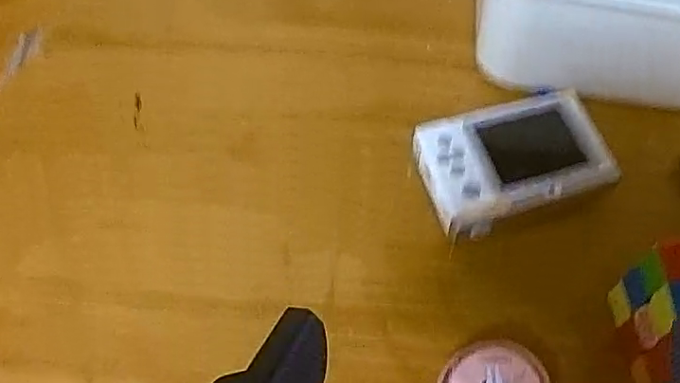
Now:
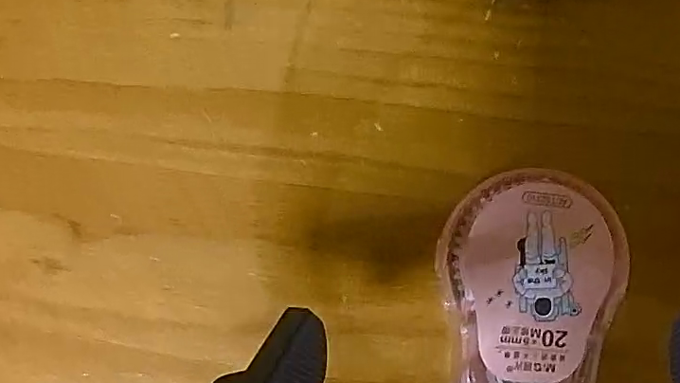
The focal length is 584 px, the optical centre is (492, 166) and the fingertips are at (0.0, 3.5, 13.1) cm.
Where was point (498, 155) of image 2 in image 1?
[464, 336]
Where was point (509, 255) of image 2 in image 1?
out of view
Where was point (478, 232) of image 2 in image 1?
[456, 381]
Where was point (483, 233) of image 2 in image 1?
[459, 381]
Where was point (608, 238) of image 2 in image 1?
[536, 378]
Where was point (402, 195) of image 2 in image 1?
[407, 365]
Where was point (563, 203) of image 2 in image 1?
[506, 360]
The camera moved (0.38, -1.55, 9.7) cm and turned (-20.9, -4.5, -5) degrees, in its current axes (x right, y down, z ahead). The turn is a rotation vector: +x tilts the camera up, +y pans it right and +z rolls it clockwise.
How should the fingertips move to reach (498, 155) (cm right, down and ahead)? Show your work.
In image 1: (464, 336)
Lens distortion: too large to triangulate
Depth ≈ 15.7 cm
Right of the camera = (x - centre x) * depth / focal length = (498 - 492) * 15.7 / 584 = 0.2 cm
Down from the camera = (y - centre y) * depth / focal length = (155 - 166) * 15.7 / 584 = -0.3 cm
Offset = (right, down, depth) - fingertips = (0.2, -0.3, 15.7) - (0.0, 3.5, 13.1) = (0.2, -3.8, 2.6) cm
If I closed now, would that point be between the fingertips? no
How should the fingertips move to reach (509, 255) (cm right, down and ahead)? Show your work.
In image 1: out of view, so can't triangulate
Depth ≈ 13.5 cm
Right of the camera = (x - centre x) * depth / focal length = (509 - 492) * 13.5 / 584 = 0.4 cm
Down from the camera = (y - centre y) * depth / focal length = (255 - 166) * 13.5 / 584 = 2.1 cm
Offset = (right, down, depth) - fingertips = (0.4, 2.1, 13.5) - (0.0, 3.5, 13.1) = (0.4, -1.4, 0.4) cm
If I closed now, would that point be between the fingertips? maybe
